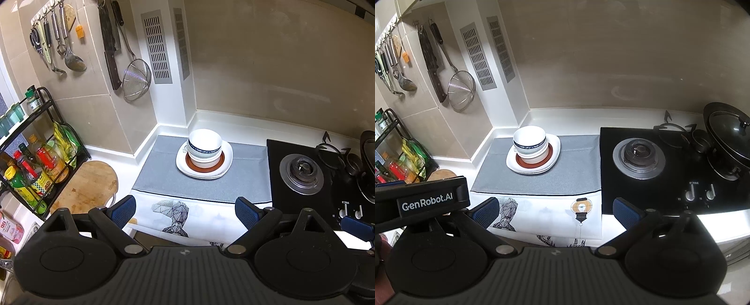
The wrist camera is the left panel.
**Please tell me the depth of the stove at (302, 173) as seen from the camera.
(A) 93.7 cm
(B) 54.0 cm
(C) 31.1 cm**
B

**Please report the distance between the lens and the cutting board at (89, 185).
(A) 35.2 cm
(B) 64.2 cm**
B

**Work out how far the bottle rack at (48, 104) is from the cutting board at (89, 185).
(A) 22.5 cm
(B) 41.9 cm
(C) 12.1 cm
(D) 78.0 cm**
B

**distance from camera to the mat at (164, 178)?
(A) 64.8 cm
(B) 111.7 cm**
A

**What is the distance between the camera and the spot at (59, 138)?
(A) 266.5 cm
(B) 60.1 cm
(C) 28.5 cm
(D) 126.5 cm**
B

